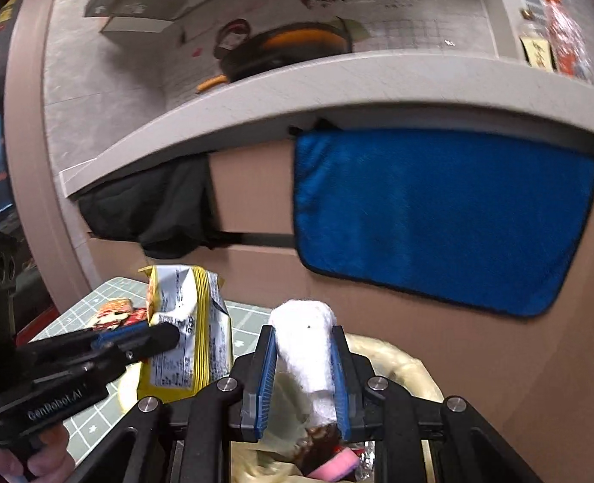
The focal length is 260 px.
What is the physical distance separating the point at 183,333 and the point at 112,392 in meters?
0.28

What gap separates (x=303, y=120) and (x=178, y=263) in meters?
0.39

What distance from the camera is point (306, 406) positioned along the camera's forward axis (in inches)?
4.01

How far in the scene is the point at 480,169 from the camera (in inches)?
8.46

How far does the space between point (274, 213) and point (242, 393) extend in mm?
299

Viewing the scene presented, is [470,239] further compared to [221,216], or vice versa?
[221,216]

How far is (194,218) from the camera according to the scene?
38.0 centimetres

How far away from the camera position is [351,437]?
6.0 centimetres

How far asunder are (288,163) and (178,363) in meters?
0.26

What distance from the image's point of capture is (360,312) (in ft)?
1.17

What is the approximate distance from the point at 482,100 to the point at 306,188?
8.70 inches

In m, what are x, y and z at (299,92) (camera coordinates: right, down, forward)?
(0.002, -0.160, 0.251)

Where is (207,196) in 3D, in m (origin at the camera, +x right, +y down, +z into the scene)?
(-0.137, -0.070, 0.385)

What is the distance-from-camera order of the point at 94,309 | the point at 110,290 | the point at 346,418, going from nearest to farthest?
the point at 346,418
the point at 94,309
the point at 110,290

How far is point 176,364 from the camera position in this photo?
14.7 cm

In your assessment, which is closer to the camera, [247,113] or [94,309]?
[247,113]

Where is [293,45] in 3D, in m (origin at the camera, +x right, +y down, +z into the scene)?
(-0.008, -0.393, 0.421)

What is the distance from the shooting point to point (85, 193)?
626 millimetres

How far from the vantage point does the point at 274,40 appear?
40.4 cm

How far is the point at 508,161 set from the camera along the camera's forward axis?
0.20 meters

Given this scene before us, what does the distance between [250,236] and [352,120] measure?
0.754 feet

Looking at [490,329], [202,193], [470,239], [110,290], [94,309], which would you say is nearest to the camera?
[470,239]
